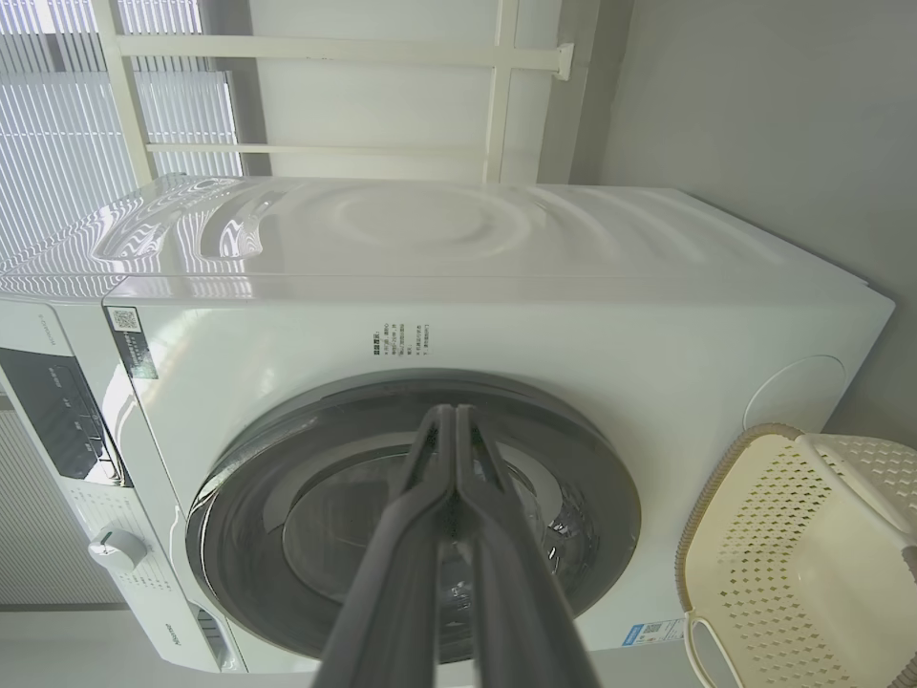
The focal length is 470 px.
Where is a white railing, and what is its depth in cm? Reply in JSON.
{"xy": [500, 55], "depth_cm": 109.3}
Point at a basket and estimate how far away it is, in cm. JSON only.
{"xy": [860, 576], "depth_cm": 48.3}
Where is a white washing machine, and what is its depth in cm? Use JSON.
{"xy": [232, 335], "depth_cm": 37.1}
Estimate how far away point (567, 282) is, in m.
0.42
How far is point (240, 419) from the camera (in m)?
0.42
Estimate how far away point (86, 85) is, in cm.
108.3
